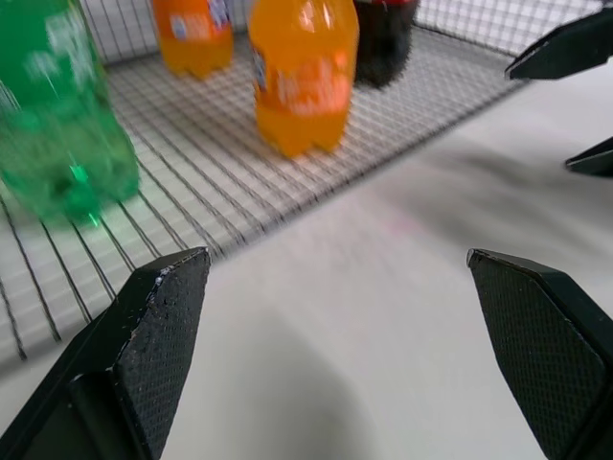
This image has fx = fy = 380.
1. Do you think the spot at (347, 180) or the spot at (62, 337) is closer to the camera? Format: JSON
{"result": "spot at (62, 337)"}
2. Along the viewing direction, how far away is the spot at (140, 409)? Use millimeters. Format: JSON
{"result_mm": 63}
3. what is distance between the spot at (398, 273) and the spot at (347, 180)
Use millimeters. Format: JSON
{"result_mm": 75}
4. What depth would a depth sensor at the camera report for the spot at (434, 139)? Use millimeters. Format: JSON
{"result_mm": 266}
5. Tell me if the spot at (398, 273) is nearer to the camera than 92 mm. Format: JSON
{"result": false}
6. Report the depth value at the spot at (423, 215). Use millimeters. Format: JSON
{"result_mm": 206}
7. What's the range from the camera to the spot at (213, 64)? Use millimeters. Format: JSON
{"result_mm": 317}
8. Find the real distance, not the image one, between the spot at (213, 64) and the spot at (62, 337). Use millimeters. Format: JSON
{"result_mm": 250}
